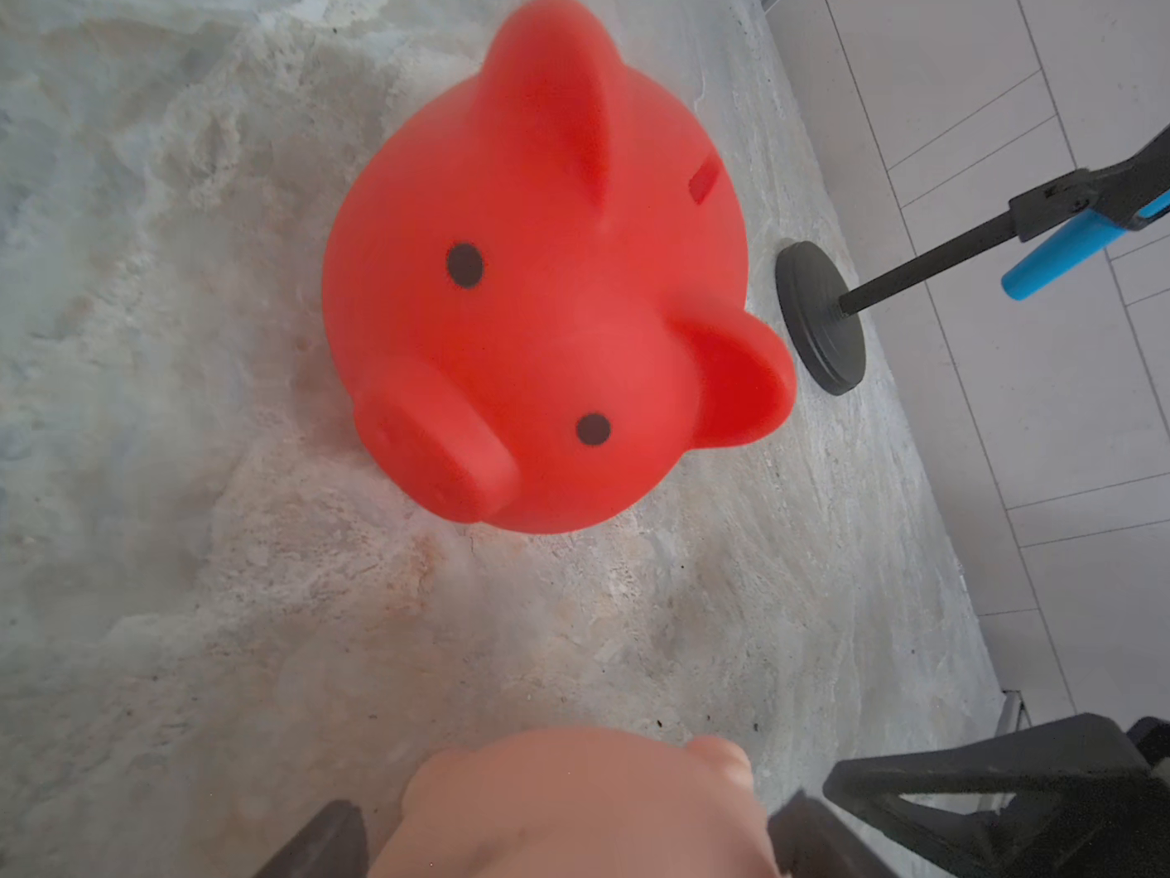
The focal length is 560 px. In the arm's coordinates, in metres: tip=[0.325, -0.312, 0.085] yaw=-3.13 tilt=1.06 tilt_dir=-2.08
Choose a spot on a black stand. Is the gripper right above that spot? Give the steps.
Black stand: pixel (819, 305)
Where the gripper would land: (396, 794)
Error right in the image ≈ 0.289 m
Error up in the image ≈ 0.298 m
Image right, in the arm's axes = (cos(yaw), sin(yaw)) = (cos(-3.13), sin(-3.13)) = (-1.000, -0.012)
Image up, in the arm's axes = (-sin(yaw), cos(yaw)) = (0.012, -1.000)
Move = error right · image right + error up · image up = 0.289 · (-1.000, -0.012) + 0.298 · (0.012, -1.000) = (-0.285, -0.301) m
Goal = tip + move = (0.325, -0.312) + (-0.285, -0.301) = (0.040, -0.613) m
Length of the move = √((-0.285)² + (-0.301)²) = 0.415 m
Lined up (within 0.02 m)? 0.415 ≥ 0.02, so no
